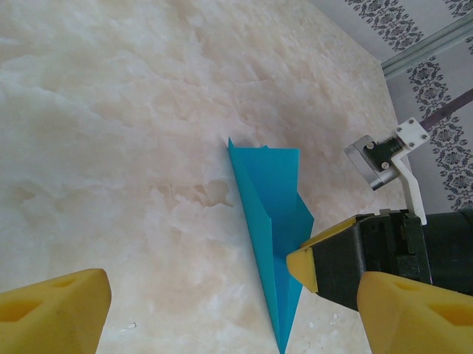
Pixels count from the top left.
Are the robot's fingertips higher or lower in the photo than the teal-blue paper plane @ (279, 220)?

lower

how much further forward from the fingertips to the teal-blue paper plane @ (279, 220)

~6.4 inches

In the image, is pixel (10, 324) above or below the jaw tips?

below

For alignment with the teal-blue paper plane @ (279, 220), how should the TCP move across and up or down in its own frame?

1.7 inches to the right and 3.3 inches down

